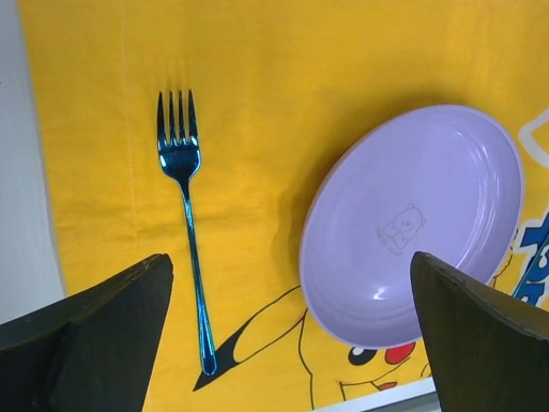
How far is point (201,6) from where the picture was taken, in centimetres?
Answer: It's about 22.1 centimetres away.
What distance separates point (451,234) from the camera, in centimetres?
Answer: That's 34.6 centimetres.
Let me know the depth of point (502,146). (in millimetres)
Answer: Close to 305 millimetres.
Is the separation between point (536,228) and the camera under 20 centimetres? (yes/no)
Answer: no
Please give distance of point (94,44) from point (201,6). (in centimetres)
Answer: The distance is about 5.8 centimetres.
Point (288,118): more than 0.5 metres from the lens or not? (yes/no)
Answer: no
